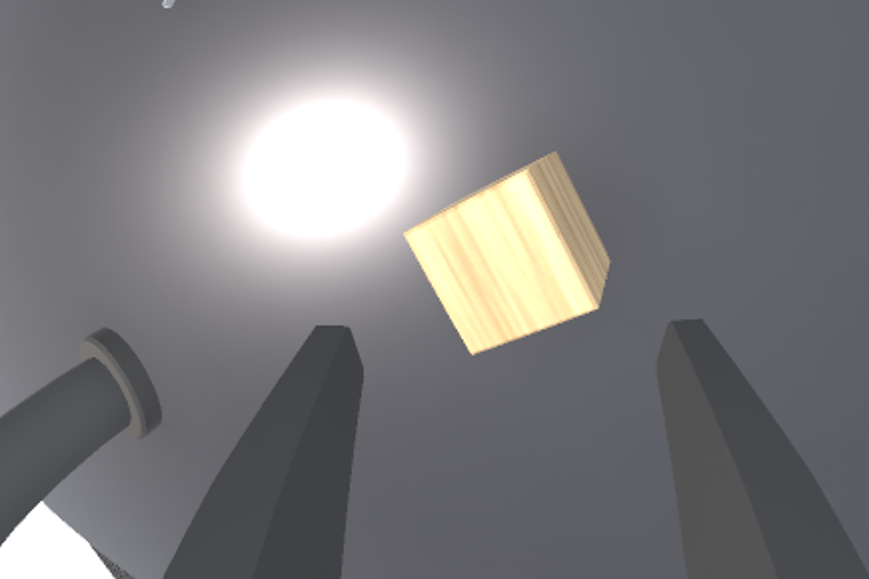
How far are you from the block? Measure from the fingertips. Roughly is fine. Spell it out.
four centimetres
